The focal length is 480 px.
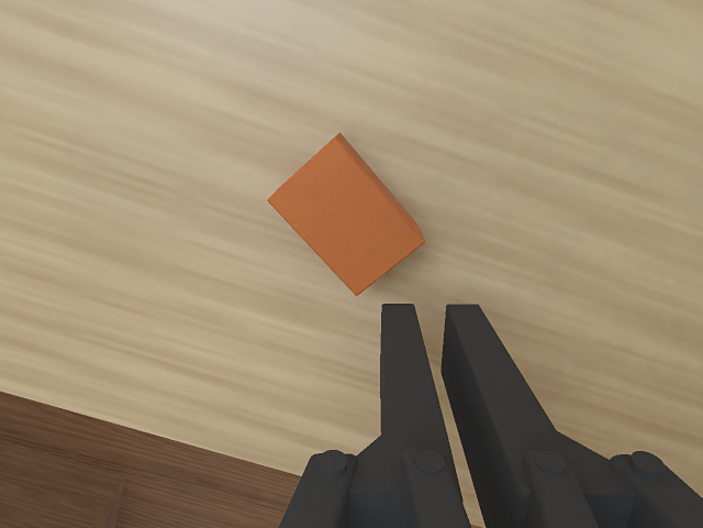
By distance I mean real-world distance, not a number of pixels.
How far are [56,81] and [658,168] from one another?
6.96 inches

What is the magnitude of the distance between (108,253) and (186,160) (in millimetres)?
42

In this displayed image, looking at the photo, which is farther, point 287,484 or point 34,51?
point 287,484

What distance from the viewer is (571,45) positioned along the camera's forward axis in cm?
13.0

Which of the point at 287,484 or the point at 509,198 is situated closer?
the point at 509,198

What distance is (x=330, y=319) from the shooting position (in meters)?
0.160

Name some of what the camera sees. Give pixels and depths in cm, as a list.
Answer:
- block (347, 216): 12.9 cm

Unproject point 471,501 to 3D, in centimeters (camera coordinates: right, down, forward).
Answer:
(4.6, 9.1, 18.4)

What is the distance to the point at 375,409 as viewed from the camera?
0.563ft

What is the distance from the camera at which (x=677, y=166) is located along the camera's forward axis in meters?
0.140

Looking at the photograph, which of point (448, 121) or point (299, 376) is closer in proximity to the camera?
point (448, 121)

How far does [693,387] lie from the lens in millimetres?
164

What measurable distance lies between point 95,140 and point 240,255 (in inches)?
2.14

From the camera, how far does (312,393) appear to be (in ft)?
0.558

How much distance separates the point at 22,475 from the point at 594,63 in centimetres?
139.3

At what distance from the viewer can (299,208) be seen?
12.9cm

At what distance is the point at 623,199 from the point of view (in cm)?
14.3

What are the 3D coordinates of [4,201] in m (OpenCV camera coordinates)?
(-0.109, -0.020, 0.150)
